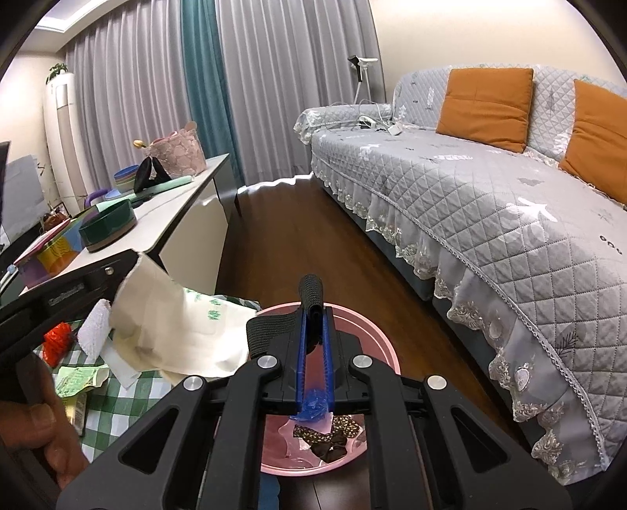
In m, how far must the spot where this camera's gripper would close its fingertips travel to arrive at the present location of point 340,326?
0.23

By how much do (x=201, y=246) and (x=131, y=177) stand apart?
50.7cm

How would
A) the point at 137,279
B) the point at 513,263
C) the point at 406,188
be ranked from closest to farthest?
the point at 137,279, the point at 513,263, the point at 406,188

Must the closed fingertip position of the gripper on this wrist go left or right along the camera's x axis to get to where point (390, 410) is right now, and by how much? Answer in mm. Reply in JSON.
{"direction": "right", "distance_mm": 20}

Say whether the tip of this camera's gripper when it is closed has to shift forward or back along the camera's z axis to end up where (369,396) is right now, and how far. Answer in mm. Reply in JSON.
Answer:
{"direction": "back", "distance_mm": 66}

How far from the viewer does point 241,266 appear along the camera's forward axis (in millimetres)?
996

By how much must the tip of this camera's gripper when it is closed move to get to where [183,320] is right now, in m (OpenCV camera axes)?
(-0.116, 0.019, 0.058)

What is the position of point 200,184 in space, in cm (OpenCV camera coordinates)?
(-32.7, -21.3, 62.0)

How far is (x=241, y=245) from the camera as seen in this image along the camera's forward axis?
114.6cm

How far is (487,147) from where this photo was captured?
0.65 metres

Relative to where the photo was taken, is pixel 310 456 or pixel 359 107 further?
pixel 359 107

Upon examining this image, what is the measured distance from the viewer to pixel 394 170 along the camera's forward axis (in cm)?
57.4

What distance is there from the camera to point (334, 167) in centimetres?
107.8

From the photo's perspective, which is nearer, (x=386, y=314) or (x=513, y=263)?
(x=513, y=263)

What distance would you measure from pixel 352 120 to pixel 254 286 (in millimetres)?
1288

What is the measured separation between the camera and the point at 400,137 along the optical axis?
2.876 ft

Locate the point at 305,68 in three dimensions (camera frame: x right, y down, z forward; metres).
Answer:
(-0.067, -1.618, 1.589)

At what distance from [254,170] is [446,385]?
214.6 centimetres

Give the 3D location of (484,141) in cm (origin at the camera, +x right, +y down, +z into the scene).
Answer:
(67.2, -45.4, 68.5)

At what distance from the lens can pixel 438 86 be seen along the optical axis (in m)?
0.99

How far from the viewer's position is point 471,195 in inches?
13.47

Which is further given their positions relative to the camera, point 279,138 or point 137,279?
point 279,138

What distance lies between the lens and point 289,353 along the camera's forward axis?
82 mm

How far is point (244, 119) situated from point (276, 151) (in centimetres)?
40.1

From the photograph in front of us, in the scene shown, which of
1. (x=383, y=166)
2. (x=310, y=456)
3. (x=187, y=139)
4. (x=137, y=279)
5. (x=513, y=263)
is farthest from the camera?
(x=187, y=139)

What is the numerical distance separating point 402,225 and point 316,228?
63.1 cm

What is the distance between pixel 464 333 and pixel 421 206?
30.9cm
